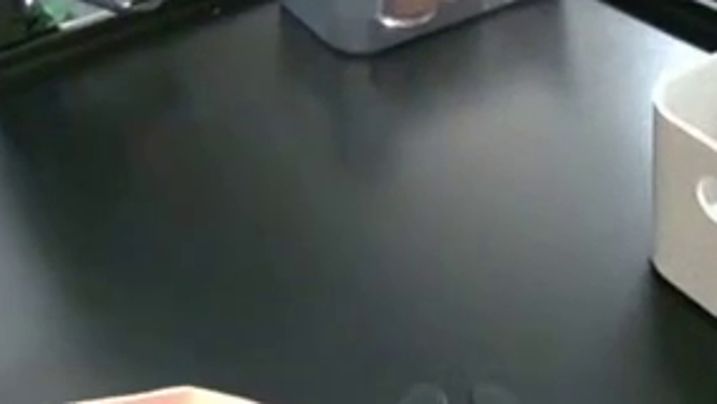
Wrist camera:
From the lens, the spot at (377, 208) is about 410 millimeters away.
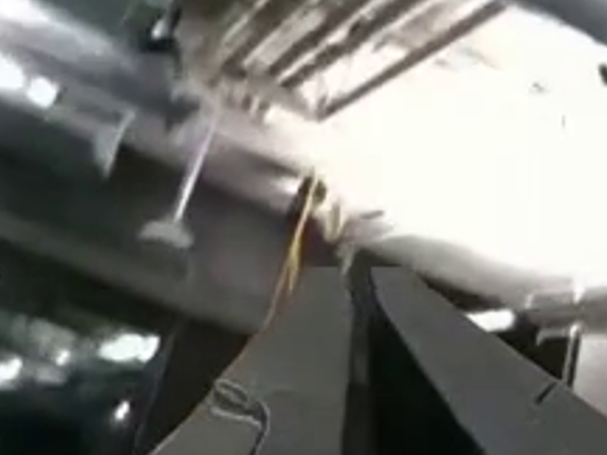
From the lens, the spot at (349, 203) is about 4576 millimeters away.
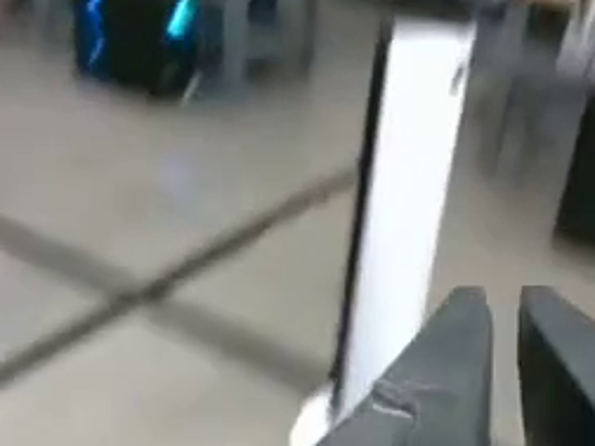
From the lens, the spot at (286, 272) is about 2271 millimeters away.
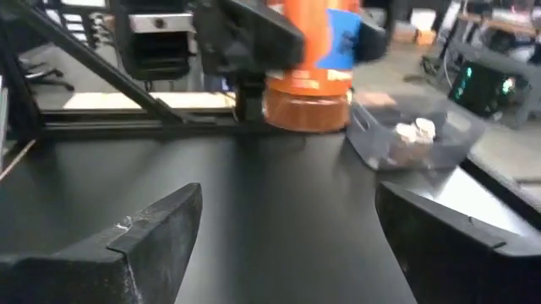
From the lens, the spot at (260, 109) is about 500 millimeters away.
